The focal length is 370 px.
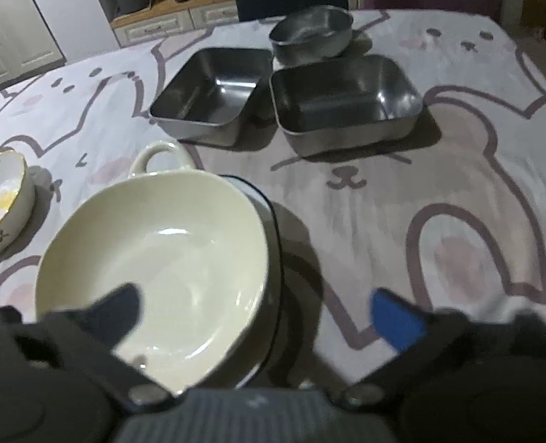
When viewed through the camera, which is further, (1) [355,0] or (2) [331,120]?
(1) [355,0]

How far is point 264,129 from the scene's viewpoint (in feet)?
1.25

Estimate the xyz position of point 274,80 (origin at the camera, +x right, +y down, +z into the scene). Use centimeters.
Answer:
(0.2, -14.5, 35.7)

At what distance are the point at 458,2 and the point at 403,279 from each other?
2.01 metres

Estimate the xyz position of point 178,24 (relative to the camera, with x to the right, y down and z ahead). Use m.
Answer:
(-0.567, -1.197, 1.929)

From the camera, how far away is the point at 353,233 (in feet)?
0.98

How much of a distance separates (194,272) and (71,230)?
111mm

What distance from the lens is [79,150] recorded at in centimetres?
41.5

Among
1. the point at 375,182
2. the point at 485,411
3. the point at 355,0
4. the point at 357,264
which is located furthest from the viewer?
the point at 355,0

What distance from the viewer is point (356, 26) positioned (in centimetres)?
47.8

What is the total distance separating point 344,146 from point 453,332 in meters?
0.28

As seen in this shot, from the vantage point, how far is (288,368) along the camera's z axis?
24.7 centimetres

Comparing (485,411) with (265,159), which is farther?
(265,159)

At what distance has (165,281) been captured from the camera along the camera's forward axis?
28.3 cm

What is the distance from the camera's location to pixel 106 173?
0.38m

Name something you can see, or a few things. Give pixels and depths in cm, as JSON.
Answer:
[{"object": "table", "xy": [501, 167], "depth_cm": 31.0}, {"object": "blue-rimmed plate", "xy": [271, 216], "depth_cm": 26.6}, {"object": "cream bowl", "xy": [158, 265], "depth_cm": 29.1}]

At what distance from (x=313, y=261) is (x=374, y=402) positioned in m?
0.23

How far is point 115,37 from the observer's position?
196.1cm
